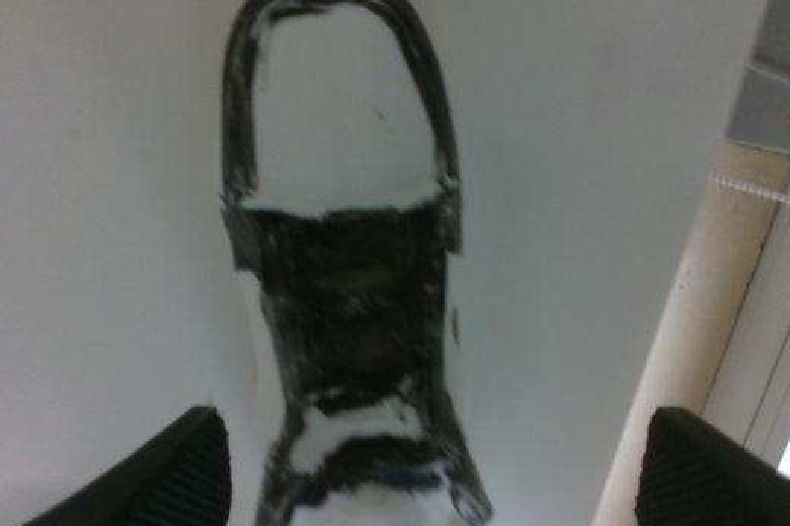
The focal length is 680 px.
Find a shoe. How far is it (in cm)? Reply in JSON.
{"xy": [348, 289], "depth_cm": 13.0}
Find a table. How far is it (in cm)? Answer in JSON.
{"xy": [52, 228], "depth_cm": 16.6}
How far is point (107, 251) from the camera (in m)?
0.169
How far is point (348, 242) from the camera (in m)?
0.131
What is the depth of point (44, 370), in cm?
17.5
